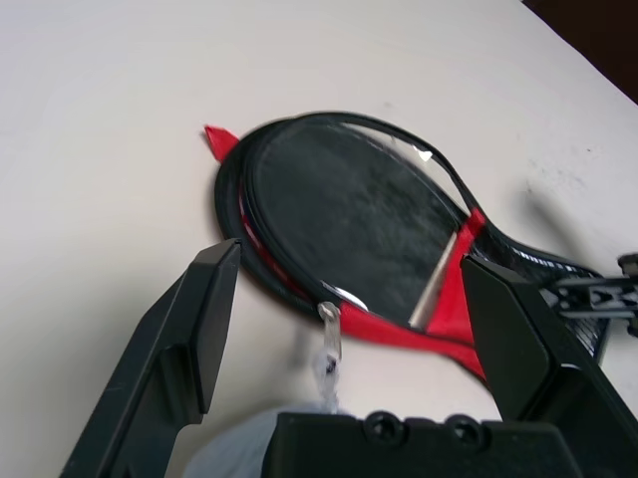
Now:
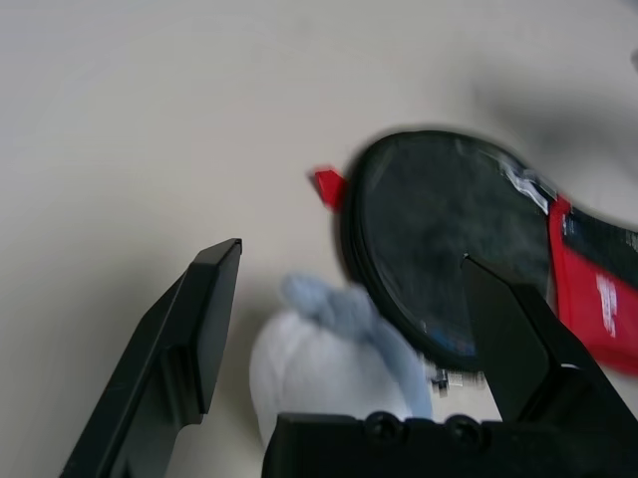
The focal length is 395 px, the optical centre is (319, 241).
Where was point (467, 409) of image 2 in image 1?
hidden
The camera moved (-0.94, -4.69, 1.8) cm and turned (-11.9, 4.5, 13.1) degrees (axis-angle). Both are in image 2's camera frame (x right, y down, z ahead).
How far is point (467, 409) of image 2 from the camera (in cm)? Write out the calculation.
In image 1: hidden, so can't triangulate
Depth ≈ 22.9 cm
